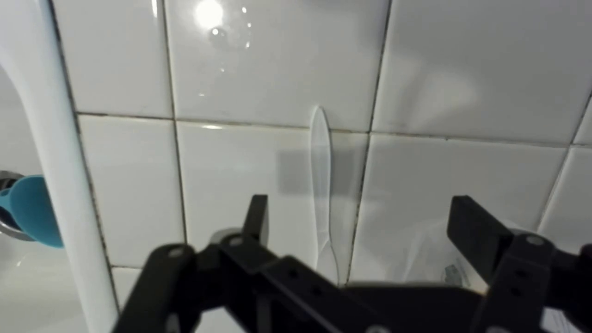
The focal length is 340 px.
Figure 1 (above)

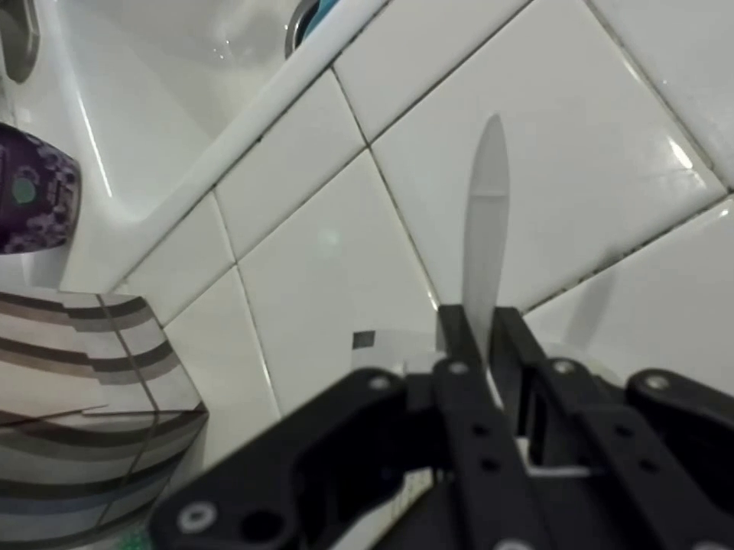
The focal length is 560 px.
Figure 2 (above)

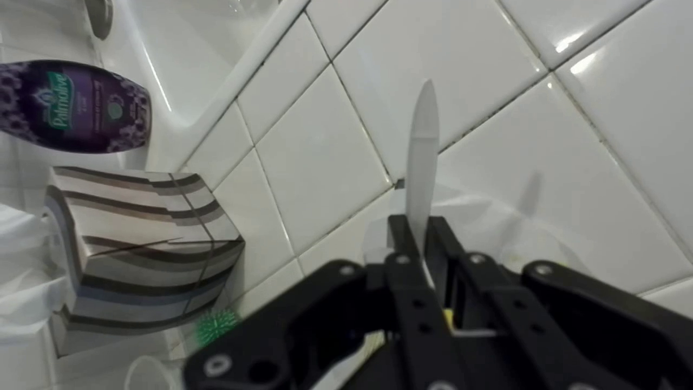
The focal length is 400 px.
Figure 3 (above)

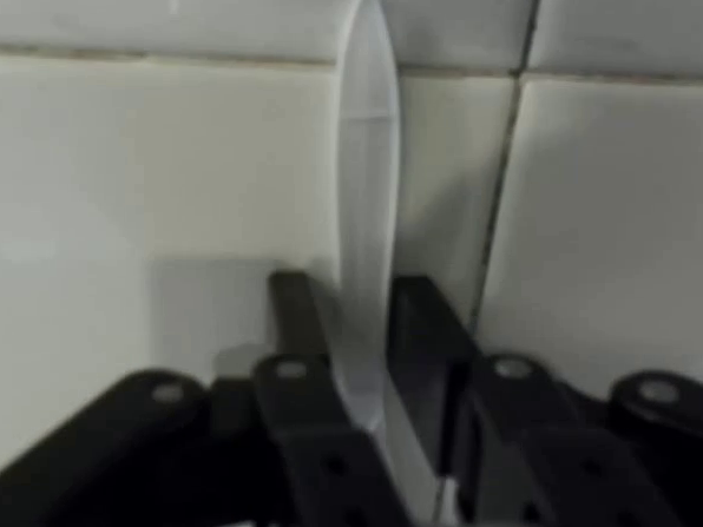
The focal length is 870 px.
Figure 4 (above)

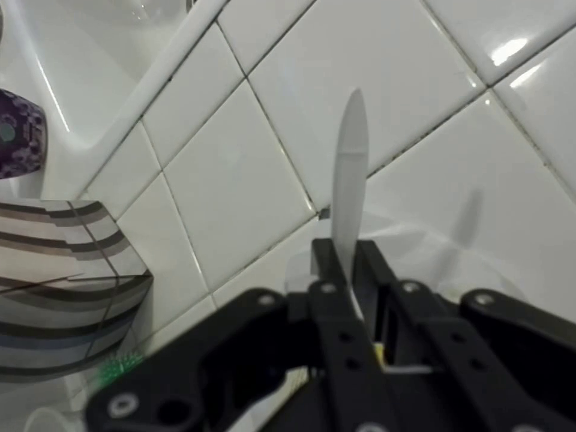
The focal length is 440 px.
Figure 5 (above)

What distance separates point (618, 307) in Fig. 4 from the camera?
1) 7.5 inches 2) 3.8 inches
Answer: 1)
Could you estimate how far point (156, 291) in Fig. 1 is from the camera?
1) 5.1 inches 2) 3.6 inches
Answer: 2)
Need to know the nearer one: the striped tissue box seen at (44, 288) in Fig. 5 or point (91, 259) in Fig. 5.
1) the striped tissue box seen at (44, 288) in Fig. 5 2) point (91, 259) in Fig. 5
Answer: 1)
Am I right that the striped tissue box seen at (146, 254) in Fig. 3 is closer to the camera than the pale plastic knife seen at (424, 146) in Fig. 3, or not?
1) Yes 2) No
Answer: 2)
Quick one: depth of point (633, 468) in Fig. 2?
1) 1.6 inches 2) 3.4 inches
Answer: 2)
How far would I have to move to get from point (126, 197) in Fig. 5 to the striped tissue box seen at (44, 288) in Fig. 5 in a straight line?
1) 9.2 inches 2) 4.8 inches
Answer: 2)
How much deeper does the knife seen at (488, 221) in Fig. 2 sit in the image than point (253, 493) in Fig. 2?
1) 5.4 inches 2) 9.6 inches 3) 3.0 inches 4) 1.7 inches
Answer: 3)
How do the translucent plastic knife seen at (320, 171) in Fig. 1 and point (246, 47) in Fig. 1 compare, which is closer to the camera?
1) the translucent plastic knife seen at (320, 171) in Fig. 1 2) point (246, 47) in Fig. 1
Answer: 2)
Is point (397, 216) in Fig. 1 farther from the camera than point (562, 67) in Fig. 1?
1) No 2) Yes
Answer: 2)
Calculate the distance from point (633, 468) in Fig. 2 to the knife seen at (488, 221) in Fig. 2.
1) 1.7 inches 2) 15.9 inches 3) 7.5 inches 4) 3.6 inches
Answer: 4)
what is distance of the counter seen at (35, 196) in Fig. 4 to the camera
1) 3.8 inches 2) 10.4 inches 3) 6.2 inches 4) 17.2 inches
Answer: 3)
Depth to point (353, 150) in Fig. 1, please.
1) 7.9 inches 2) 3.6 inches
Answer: 1)
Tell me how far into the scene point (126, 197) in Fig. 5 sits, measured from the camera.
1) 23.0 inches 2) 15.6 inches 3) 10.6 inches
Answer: 2)
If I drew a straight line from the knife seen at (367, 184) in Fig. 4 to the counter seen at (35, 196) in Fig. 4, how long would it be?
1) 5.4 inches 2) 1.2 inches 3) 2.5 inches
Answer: 3)
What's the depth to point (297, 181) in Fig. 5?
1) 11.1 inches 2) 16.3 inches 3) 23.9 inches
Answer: 1)
